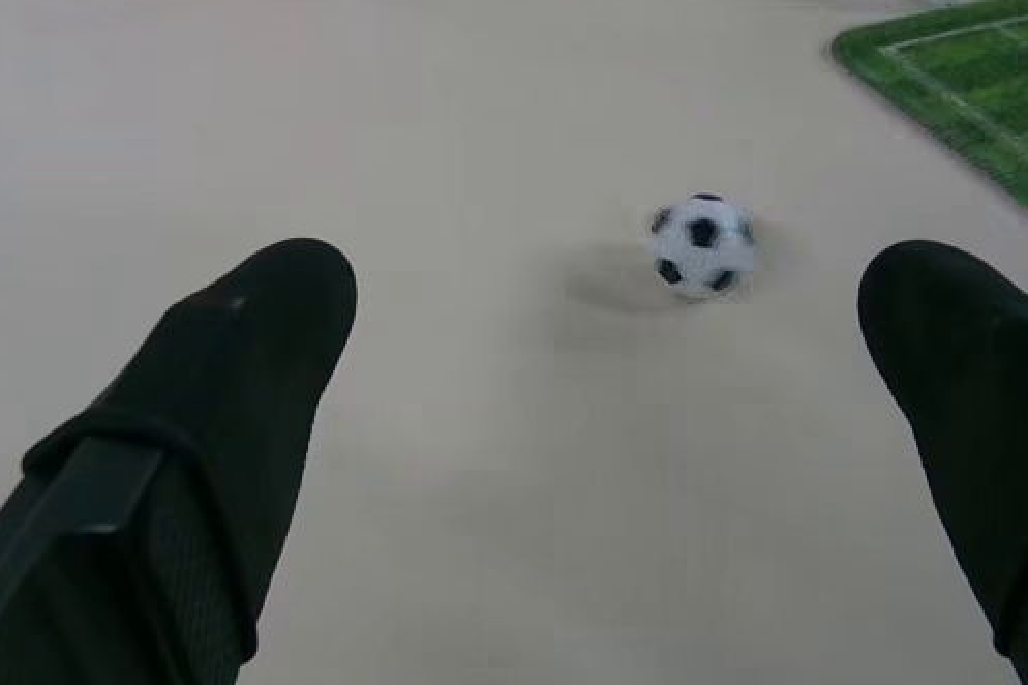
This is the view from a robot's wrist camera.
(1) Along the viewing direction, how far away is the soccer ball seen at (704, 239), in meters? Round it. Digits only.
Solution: 0.17
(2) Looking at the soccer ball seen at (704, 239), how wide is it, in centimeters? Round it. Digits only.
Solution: 2
